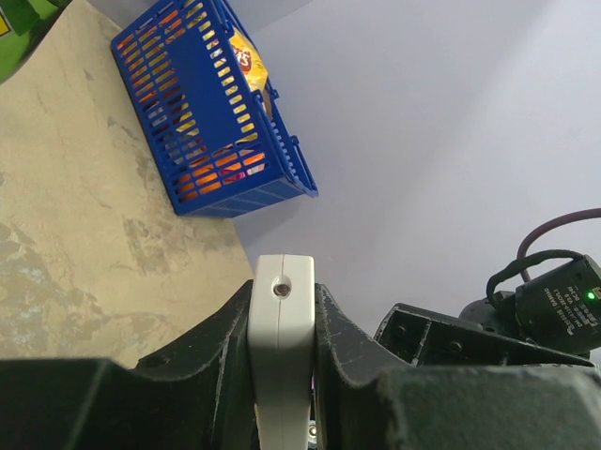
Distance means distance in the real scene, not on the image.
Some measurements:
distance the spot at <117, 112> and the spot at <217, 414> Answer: approximately 59.5 centimetres
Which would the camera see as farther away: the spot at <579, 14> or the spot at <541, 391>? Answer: the spot at <579, 14>
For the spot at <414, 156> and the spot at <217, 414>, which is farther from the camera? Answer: the spot at <414, 156>
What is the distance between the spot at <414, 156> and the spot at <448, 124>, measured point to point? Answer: approximately 9.7 centimetres
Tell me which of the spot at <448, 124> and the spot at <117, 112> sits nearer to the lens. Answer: the spot at <117, 112>
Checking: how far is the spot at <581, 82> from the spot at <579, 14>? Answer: approximately 14.0 centimetres
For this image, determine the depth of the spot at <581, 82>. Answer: approximately 72.4 centimetres
